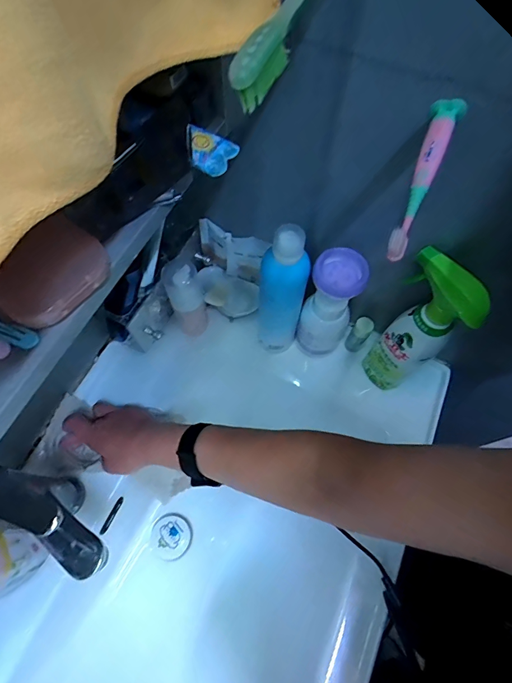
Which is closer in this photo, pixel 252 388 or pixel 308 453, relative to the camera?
pixel 308 453

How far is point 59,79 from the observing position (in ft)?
0.46

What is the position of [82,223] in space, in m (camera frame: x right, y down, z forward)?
(-0.138, -0.094, 0.302)

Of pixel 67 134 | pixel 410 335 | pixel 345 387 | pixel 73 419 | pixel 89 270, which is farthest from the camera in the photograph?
pixel 345 387

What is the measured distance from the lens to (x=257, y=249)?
53.4 centimetres

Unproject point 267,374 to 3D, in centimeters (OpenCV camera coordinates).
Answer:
(1.8, 5.0, 58.5)

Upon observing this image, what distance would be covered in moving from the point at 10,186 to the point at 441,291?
38.1cm

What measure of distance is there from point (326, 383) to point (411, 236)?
243mm

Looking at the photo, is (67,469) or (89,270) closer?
(89,270)

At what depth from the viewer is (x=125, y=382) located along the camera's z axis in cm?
58.3

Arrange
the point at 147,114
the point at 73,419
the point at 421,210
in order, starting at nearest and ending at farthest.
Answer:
the point at 147,114 < the point at 421,210 < the point at 73,419

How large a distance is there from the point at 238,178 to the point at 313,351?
26.3cm

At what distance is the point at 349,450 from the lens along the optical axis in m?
0.34

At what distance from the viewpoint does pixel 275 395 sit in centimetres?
58.4

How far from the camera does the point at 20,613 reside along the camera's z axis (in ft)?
1.72

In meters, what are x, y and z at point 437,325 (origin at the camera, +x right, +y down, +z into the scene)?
(0.206, -0.018, 0.433)

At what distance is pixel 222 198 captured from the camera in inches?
20.27

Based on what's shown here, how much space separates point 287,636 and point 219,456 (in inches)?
13.26

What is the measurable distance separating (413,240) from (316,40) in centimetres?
22.6

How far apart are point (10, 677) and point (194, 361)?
1.524 ft

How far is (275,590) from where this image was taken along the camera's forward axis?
0.56 m

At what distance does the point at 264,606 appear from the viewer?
56.0cm

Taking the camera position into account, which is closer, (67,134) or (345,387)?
(67,134)
